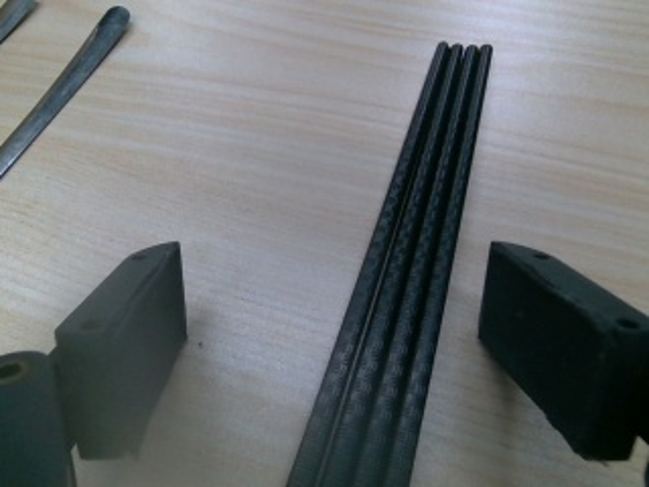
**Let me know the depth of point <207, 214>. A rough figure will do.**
5 in

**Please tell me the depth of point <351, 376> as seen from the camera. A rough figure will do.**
4 in

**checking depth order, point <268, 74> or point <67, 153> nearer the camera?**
Point <67, 153>

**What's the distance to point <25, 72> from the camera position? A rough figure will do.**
6 in

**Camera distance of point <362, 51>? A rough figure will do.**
6 in

